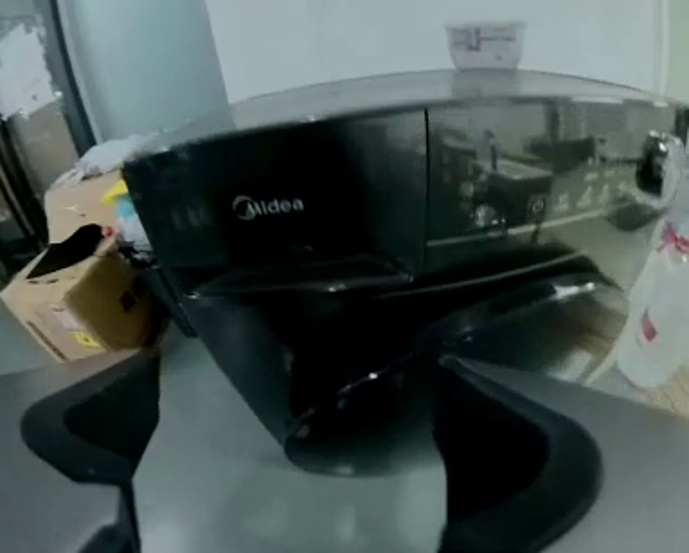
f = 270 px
Question: How far from the camera would you say the surface at (403, 67) is?
Answer: 785 mm

Question: does the surface at (178, 290) sit further than 80 mm away from the lens
Write 1 for yes and 0 for no.
Answer: 1

Question: Is the separation between the surface at (92, 99) and the camera under 610 mm? Write 1 for yes and 0 for no.
Answer: 0

Question: Which sits closer to the camera, the surface at (85, 36) or the surface at (196, 299), in this frame?
Answer: The surface at (196, 299)

Question: For this image, determine the depth of the surface at (87, 134).
Answer: 874 mm

Question: How far away from the viewer does the surface at (126, 325) sit?
Answer: 801 mm

